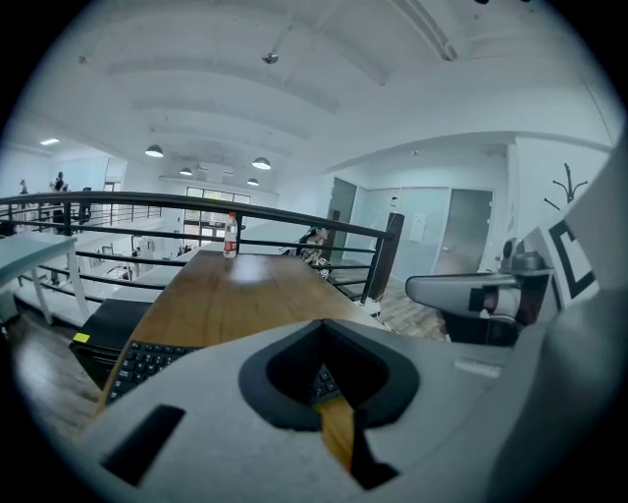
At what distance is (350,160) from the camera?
223.6cm

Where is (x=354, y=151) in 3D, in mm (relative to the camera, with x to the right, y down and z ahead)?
(626, -1610, 2112)

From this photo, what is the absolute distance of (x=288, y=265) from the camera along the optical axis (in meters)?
0.754

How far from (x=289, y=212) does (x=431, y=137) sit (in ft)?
5.610

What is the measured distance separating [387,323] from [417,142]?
2169 millimetres

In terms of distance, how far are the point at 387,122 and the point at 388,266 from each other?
6.483 feet

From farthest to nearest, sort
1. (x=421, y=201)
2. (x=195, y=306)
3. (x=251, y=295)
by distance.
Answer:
1. (x=421, y=201)
2. (x=251, y=295)
3. (x=195, y=306)

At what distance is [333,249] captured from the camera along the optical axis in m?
1.244

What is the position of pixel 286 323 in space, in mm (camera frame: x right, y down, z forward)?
(-73, 177, 334)

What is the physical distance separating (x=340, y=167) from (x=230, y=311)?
2.998 meters

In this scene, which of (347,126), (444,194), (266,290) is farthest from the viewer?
(444,194)

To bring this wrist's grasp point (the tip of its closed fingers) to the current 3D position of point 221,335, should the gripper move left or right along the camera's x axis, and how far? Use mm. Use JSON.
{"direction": "left", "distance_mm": 199}

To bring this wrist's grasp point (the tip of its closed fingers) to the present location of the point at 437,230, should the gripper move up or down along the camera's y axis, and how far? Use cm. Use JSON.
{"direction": "up", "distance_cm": 48.9}

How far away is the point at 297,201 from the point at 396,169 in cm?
288.2

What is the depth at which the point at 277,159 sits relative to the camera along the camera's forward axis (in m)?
4.623

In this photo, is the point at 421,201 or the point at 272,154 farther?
the point at 272,154

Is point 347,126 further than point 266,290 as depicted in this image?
Yes

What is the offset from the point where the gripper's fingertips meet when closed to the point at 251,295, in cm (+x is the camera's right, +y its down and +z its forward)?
(-20.5, 8.3, 31.2)

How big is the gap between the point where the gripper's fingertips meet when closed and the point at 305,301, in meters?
0.365

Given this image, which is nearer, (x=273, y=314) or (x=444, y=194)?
(x=273, y=314)

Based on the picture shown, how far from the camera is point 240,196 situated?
5588 mm

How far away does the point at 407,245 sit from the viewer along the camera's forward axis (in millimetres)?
3232

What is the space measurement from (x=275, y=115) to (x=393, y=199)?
11.185 ft

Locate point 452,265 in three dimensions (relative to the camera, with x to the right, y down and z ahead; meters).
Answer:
(2.792, 0.309, 2.391)

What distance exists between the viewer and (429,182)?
266.3cm

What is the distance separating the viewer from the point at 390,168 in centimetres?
342.1

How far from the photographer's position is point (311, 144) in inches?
130.80
